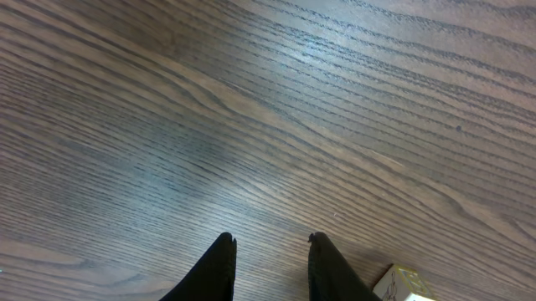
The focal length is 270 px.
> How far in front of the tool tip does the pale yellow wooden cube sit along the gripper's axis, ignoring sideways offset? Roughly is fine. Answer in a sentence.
In the gripper's forward direction, the gap from the tips to the pale yellow wooden cube measures 3 inches.
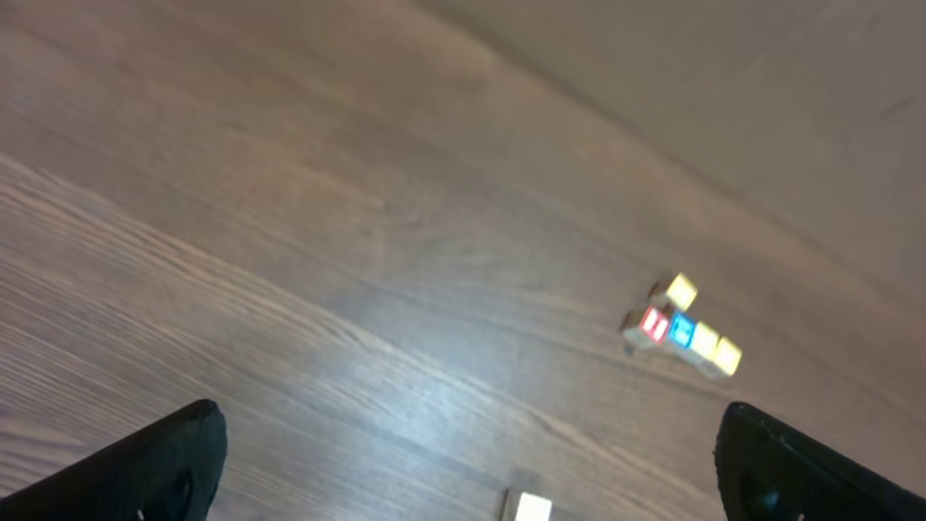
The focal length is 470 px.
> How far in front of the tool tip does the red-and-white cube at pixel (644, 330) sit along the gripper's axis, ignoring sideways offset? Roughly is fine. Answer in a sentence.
In the gripper's forward direction, the gap from the tips to the red-and-white cube at pixel (644, 330) measures 13 inches.
